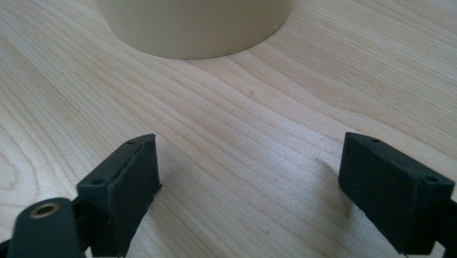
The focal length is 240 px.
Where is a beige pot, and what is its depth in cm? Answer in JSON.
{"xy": [175, 29], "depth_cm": 11.9}
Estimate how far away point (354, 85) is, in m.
0.127
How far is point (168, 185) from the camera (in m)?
0.101
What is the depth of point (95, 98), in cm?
12.4
